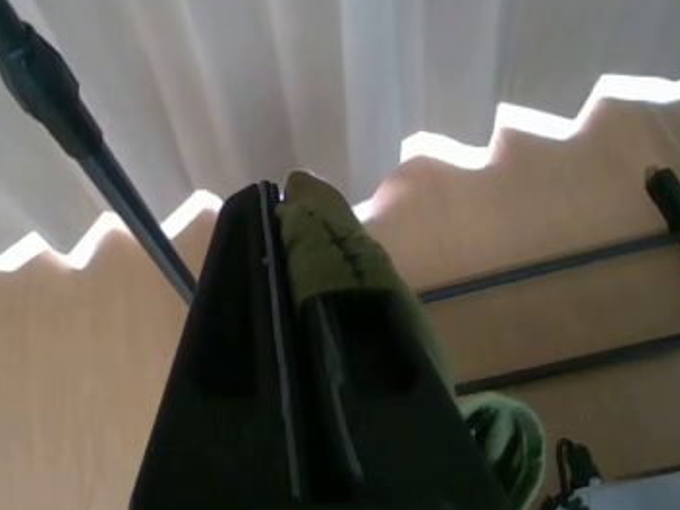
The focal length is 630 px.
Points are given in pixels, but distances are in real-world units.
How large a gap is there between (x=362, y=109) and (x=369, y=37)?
0.14 metres

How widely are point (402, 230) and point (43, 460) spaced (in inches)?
29.71

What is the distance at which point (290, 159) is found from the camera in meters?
1.17

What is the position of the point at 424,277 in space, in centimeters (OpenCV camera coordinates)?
(13.8, 3.6, 115.0)

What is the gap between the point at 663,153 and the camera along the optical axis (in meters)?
1.23

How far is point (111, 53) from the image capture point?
84.2 cm

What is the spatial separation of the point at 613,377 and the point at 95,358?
856mm

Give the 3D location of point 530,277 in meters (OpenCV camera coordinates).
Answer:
(0.307, 0.035, 1.128)

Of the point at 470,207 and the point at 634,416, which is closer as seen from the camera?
the point at 634,416

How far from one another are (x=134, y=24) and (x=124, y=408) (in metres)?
0.65

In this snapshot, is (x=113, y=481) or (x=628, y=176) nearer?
(x=113, y=481)

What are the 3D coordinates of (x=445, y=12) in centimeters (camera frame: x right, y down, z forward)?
(15.0, -36.0, 96.5)

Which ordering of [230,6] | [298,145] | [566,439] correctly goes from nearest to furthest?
[230,6], [566,439], [298,145]

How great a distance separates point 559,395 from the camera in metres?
1.04

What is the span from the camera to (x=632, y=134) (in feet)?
4.09

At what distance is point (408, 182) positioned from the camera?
123.9cm

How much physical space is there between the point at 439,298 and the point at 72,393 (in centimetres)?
66.7

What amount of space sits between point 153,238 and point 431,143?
834 mm

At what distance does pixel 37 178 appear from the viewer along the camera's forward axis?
1.02 metres

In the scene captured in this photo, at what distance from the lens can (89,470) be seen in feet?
3.38

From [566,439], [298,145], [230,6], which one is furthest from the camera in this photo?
[298,145]

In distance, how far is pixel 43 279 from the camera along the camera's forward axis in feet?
3.92
